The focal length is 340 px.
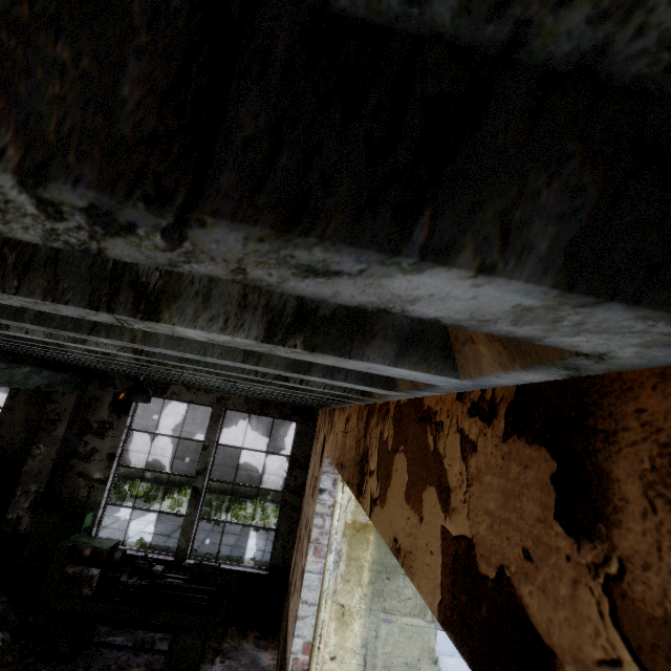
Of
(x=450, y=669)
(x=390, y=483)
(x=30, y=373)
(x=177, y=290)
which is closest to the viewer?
(x=177, y=290)

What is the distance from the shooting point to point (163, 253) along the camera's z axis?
14.5 inches

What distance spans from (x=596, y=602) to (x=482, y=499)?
316mm

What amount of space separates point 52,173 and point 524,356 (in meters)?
0.65

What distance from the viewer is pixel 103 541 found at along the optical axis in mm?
5996

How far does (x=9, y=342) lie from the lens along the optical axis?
266cm

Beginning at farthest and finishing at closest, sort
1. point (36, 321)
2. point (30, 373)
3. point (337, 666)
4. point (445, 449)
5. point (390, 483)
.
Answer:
point (30, 373)
point (337, 666)
point (390, 483)
point (36, 321)
point (445, 449)

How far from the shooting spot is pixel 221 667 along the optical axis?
5.71 meters

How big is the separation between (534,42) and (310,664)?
5.67 meters

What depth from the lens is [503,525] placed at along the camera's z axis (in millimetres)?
700

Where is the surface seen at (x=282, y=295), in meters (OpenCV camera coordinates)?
(-0.12, -0.09, 0.77)

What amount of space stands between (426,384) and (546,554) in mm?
513

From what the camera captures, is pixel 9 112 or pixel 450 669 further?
pixel 450 669

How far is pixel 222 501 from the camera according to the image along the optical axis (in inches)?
591

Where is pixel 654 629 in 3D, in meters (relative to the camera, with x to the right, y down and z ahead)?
(0.38, 0.35, 0.40)

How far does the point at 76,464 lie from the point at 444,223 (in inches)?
366

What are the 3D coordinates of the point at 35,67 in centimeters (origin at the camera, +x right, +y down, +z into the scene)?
(-23, -21, 26)

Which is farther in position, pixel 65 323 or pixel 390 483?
pixel 390 483

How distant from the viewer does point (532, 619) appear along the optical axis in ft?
1.91

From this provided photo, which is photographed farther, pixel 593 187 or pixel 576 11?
pixel 593 187

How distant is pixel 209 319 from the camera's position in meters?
0.77

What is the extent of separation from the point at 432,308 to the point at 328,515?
4728 mm

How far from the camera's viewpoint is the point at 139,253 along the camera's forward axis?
1.24ft
